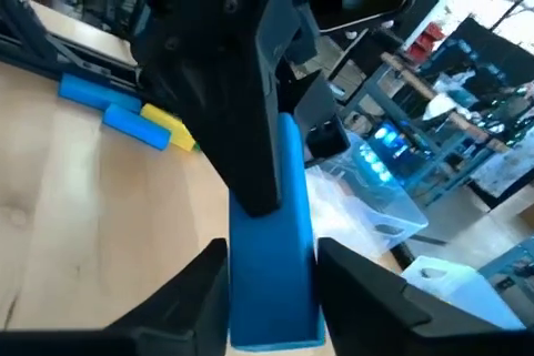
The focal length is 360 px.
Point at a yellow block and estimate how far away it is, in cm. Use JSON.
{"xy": [154, 114], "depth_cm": 42.6}
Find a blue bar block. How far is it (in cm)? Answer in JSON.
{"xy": [120, 120], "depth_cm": 40.0}
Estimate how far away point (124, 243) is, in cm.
30.1
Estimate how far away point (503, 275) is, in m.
2.96
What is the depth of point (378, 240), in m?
0.48
